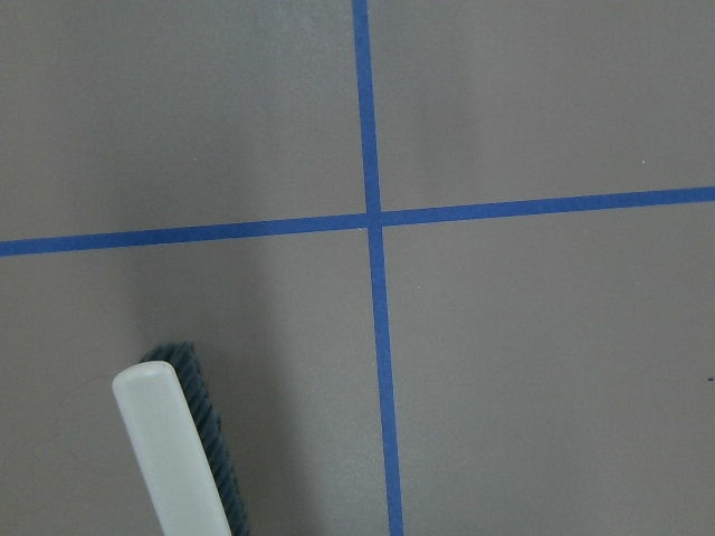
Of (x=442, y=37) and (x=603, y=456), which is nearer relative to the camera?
(x=442, y=37)

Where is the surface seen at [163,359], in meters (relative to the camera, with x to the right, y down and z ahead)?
(-0.134, 0.064, 0.356)

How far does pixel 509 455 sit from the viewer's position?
0.37 metres

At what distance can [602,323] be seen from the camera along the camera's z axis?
1.188 ft

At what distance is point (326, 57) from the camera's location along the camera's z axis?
0.34 meters

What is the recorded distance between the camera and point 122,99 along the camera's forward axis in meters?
0.34

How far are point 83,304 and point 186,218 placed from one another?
9.2 centimetres

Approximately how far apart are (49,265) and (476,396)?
30.7cm

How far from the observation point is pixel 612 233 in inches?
14.08

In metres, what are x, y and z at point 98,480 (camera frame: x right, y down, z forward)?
(-0.183, 0.151, 0.362)

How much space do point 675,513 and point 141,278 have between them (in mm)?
415

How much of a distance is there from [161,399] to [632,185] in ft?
1.10

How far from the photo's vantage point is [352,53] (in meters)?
0.34

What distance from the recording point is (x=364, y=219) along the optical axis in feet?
1.16

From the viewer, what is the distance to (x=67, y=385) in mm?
356

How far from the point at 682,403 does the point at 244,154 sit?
0.35 metres

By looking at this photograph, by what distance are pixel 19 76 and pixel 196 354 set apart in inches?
8.60

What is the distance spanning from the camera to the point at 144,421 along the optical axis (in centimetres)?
30.5

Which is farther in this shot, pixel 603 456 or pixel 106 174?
pixel 603 456

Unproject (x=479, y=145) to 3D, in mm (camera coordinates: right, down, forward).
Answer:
(82, -82, 351)
